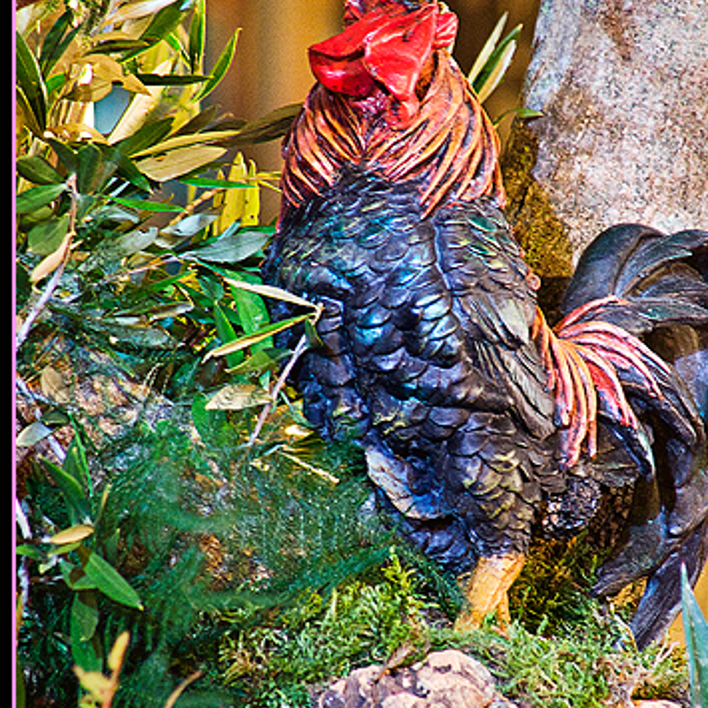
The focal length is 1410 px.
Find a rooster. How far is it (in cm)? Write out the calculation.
Pixel: (479, 326)
Edges: (324, 44), (677, 607)
Apparent span = √((677 - 324)² + (607 - 44)²) = 665 px
Physical span ≈ 37.3 cm
Depth = focal length · physical span / apparent span = 1410 · 37.3 / 665 = 79.1 cm
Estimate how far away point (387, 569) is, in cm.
77.9
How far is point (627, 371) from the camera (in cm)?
84.4
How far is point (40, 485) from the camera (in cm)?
73.9
